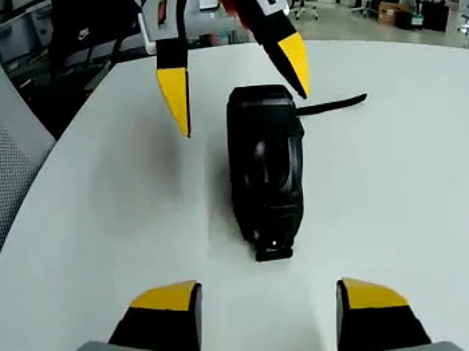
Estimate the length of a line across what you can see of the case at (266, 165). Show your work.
True size ≈ 11.0 cm
Edges: (263, 84), (270, 258)
Apparent size = √((270 - 263)² + (258 - 84)²) = 174 px
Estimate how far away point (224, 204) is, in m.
0.211
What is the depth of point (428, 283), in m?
0.151
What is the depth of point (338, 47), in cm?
51.4
